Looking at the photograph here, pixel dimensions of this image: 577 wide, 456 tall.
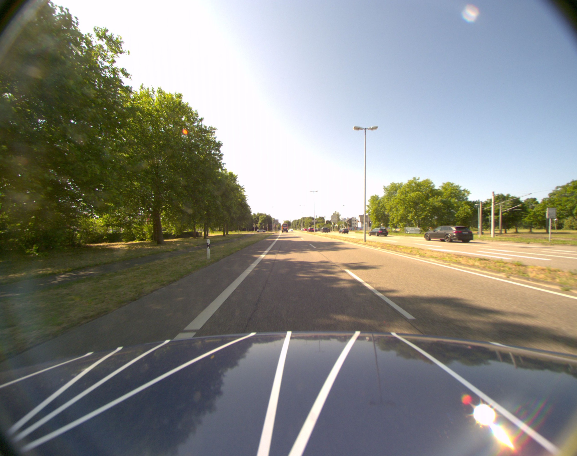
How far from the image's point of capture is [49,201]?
8943mm

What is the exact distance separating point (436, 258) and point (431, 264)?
147cm

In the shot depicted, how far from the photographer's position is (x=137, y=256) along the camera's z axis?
13.9 meters

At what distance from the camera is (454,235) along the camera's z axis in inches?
745

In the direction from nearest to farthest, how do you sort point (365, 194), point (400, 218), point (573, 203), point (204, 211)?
point (365, 194), point (204, 211), point (573, 203), point (400, 218)

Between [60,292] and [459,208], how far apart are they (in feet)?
238

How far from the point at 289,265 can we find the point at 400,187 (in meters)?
67.6

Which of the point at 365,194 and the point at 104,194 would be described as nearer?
the point at 104,194

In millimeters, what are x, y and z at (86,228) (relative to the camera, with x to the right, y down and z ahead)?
(-22778, -166, 22711)

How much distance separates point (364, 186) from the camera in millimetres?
17914

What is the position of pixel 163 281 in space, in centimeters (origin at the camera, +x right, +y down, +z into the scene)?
(-414, 167, 666)

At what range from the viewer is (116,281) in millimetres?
7091

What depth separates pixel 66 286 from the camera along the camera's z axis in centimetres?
696

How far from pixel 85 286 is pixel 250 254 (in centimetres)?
791

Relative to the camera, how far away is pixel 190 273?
7.51 metres

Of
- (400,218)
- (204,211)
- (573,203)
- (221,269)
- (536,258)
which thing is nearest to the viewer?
(221,269)

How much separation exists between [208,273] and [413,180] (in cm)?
5647

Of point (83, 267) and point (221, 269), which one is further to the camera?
point (83, 267)

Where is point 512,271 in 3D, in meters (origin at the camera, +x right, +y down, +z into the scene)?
(7.15, 1.34, 6.51)

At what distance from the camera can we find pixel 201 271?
8.25 metres

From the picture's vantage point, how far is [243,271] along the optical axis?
8.06 metres

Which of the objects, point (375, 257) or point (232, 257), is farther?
point (232, 257)

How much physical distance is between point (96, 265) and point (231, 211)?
2403cm
